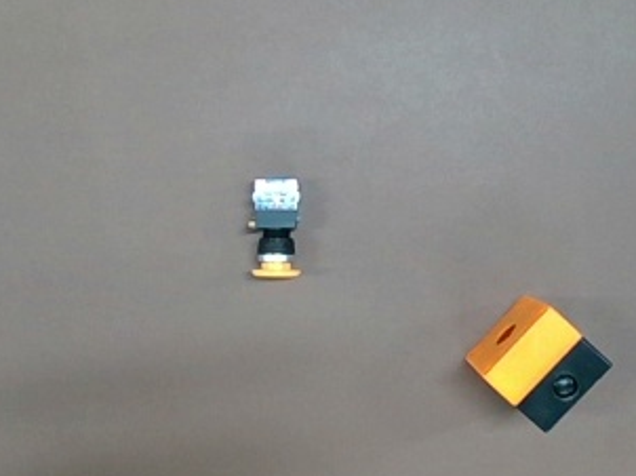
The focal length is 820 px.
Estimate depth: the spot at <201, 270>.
Along the camera's viewing axis, the spot at <201, 270> is 656 mm out.
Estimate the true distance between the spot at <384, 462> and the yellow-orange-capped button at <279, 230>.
The distance from the spot at <384, 462> to the yellow-orange-capped button at <279, 230> is 213 mm.
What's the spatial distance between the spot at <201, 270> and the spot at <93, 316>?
A string stretched from the spot at <201, 270> to the spot at <93, 316> would measure 96 mm.
